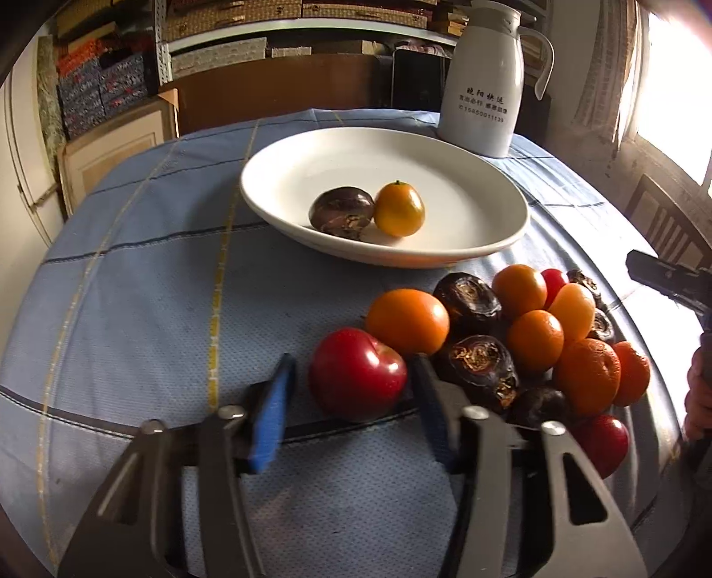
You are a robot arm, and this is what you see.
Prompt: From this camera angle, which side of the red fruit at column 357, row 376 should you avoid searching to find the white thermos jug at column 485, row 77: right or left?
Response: left

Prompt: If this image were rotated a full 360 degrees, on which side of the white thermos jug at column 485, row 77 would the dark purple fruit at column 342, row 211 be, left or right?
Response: left

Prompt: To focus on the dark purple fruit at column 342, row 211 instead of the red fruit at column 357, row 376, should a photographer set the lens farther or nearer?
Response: farther

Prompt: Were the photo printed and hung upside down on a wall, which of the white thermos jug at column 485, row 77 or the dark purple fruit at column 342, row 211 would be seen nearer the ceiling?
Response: the dark purple fruit

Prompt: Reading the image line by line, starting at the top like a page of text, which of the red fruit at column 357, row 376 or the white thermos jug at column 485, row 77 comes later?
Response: the red fruit

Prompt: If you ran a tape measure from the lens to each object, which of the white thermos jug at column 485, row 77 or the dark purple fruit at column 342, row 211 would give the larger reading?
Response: the white thermos jug

